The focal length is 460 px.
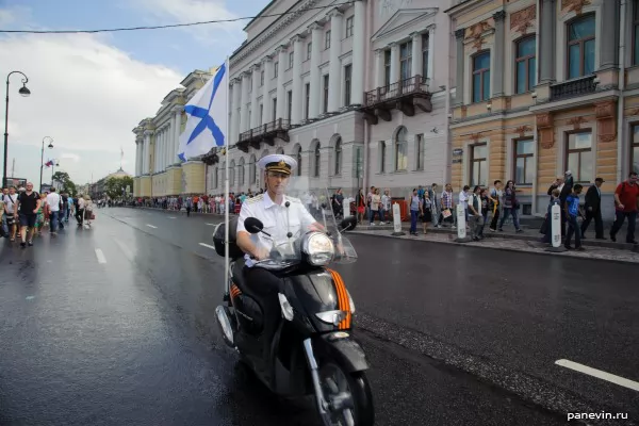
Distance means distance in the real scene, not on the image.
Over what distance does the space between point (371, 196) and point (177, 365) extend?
18938 mm

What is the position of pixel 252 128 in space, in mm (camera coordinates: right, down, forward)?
(-6572, -8360, 45062)

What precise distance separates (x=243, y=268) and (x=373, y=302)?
9.62 ft

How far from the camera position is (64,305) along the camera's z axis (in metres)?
5.58

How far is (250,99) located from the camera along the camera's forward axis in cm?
4759

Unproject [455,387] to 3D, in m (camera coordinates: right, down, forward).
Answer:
(0.95, 1.22, 3.20)

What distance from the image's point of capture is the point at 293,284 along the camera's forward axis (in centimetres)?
262

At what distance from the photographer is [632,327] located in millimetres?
4727

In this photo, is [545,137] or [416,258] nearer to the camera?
[416,258]

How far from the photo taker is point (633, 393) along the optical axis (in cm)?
309

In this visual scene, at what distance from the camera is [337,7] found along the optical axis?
106 feet

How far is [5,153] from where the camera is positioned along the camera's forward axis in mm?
27500

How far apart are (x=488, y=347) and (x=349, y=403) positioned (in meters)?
2.23

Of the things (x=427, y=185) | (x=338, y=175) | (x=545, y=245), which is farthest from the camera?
(x=338, y=175)

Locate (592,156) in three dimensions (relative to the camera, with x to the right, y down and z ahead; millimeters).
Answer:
(10438, -2177, 17438)

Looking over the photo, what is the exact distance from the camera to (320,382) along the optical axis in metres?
2.42

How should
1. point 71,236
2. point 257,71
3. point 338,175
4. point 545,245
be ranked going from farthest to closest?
1. point 257,71
2. point 338,175
3. point 71,236
4. point 545,245

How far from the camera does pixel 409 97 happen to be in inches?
993

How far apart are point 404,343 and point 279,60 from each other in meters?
40.0

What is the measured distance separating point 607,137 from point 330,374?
1814 centimetres

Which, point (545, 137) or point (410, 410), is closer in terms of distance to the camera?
point (410, 410)

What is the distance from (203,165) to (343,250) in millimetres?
65112

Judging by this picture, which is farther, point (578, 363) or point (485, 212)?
point (485, 212)
